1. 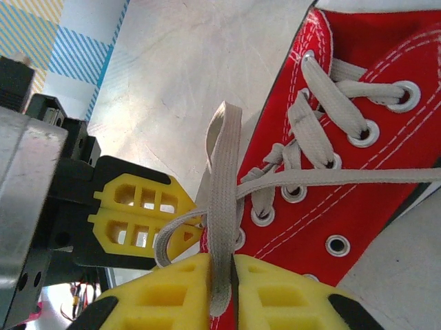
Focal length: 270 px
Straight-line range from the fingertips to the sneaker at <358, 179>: 55mm.
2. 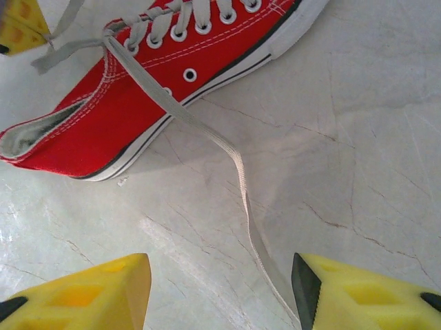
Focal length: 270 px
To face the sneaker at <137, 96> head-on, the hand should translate 51mm left and 38mm up.
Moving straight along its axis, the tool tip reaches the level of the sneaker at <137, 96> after 98mm.
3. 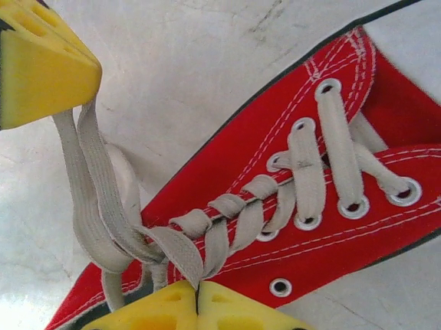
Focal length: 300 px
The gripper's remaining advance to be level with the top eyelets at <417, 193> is 18mm.
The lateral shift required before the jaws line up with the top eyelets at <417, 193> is 71mm right.
